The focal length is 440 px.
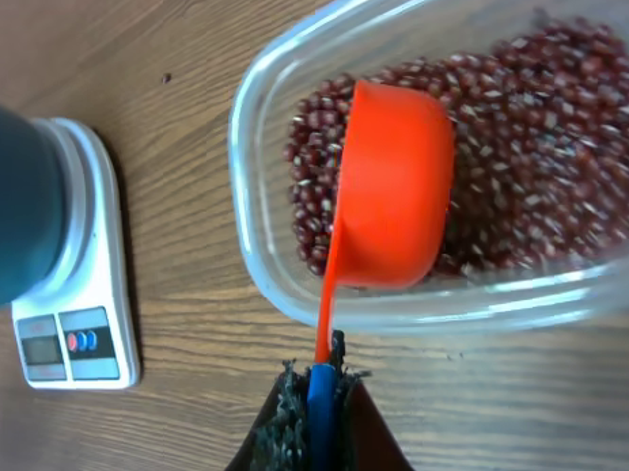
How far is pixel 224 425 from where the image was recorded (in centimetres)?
28.8

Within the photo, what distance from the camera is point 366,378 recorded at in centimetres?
23.1

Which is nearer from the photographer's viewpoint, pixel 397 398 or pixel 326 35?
pixel 326 35

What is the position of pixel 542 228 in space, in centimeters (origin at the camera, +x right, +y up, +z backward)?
(8.6, 0.3, -16.1)

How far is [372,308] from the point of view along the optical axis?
0.493 ft

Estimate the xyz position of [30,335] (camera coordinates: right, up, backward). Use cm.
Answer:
(-24.7, -8.8, -39.3)

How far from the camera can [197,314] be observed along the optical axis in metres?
0.30

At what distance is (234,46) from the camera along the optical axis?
0.29 meters

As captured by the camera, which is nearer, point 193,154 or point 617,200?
point 617,200

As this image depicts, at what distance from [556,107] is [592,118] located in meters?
0.01

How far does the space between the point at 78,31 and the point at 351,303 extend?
0.39 metres

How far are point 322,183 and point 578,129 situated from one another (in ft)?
0.34

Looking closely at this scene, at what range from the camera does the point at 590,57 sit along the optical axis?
0.15 m

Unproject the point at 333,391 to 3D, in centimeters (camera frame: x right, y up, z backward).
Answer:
(0.3, -2.8, -7.9)

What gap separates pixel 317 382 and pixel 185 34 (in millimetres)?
309

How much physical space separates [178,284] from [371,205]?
23.4 centimetres

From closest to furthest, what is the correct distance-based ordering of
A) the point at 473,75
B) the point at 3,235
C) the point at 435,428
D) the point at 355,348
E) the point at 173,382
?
the point at 473,75 < the point at 435,428 < the point at 355,348 < the point at 3,235 < the point at 173,382

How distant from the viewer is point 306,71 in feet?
0.59

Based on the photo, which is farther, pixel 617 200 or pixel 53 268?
pixel 53 268

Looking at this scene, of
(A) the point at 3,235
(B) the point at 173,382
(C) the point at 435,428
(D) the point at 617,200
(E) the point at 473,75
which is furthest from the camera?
(B) the point at 173,382

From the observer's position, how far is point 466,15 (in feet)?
0.67

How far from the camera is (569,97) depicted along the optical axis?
0.529 feet

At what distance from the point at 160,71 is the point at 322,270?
0.768ft
